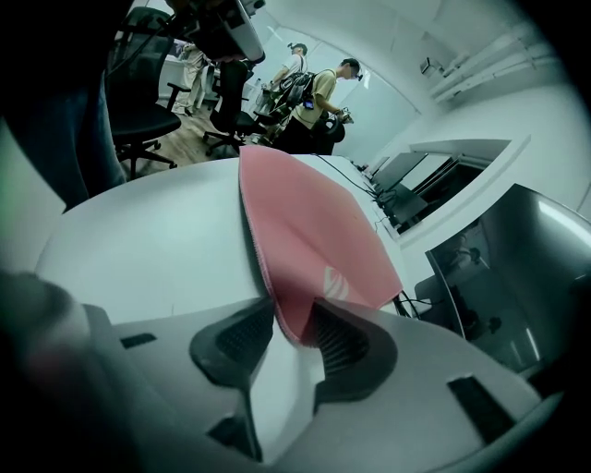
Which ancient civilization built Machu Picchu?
Machu Picchu was built by the Inca in the 15th century.

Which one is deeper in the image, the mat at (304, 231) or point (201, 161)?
Point (201, 161).

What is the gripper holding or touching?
A pinkish-red sheet

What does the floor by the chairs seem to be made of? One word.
Wood

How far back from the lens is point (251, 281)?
Approx. 4.6 inches.

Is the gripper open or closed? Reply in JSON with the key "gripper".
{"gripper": "closed"}

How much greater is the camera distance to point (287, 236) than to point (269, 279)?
Approx. 1.5 inches.

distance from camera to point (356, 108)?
Approx. 75.7 inches.

